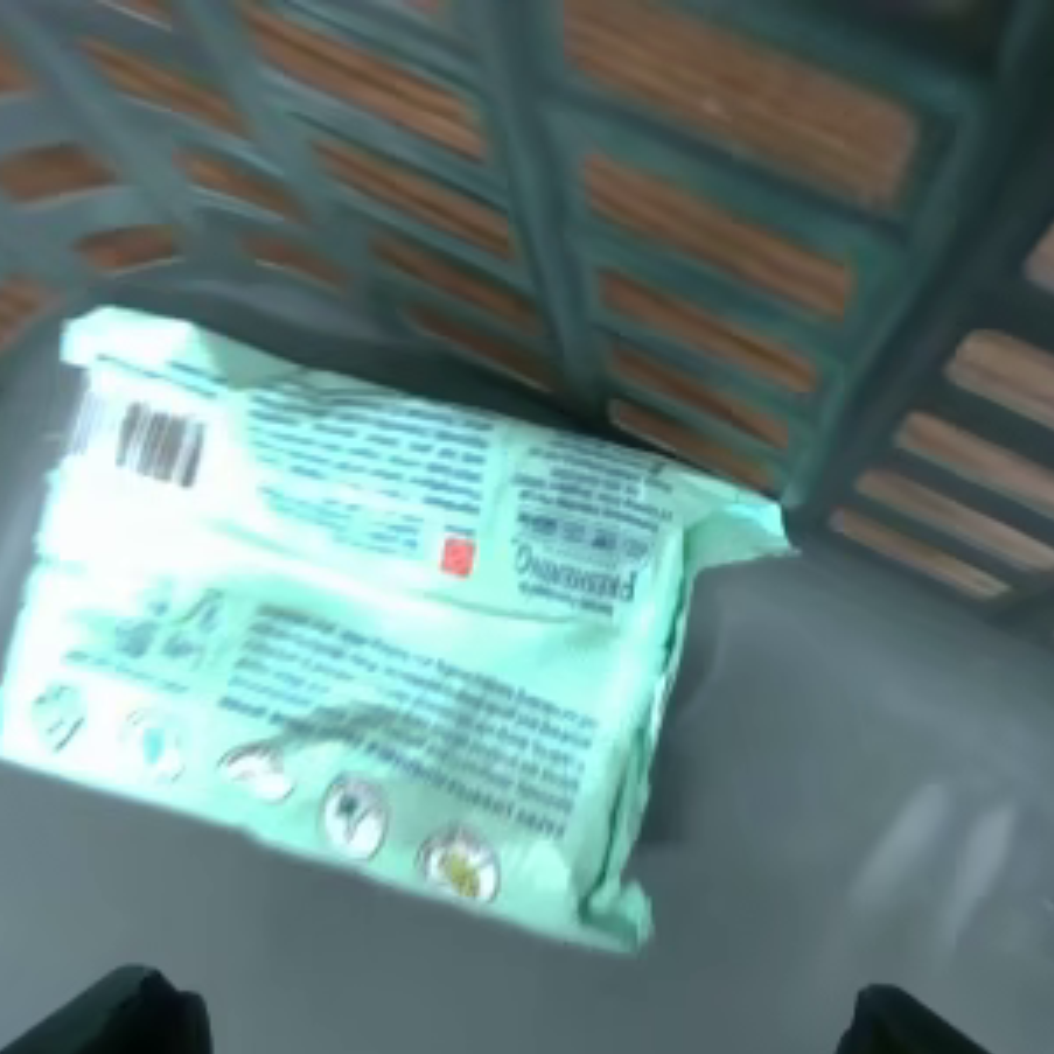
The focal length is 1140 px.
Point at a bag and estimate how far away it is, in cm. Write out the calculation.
Position in the image: (355, 611)
Endpoints: (294, 853), (438, 403)
Apparent size = √((438 − 294)² + (853 − 403)²) = 472 px
True size ≈ 7.5 cm
Distance from the camera = focal length × true size ÷ apparent size = 1140 × 7.5 ÷ 472 = 18.1 cm
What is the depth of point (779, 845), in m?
0.191
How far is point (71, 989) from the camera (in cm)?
21.3
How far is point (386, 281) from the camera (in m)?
0.168
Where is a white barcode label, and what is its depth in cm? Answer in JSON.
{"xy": [138, 435], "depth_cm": 19.3}
